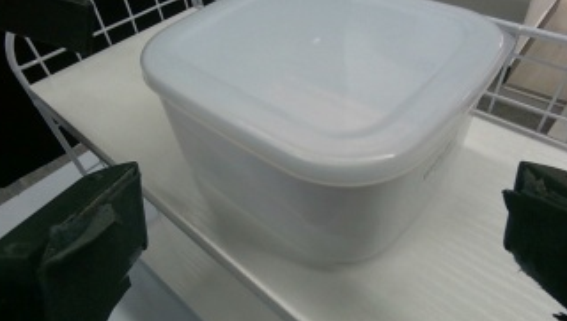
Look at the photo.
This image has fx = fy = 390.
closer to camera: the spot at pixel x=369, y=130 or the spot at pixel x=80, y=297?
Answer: The spot at pixel x=80, y=297
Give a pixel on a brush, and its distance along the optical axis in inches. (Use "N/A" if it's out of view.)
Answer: N/A
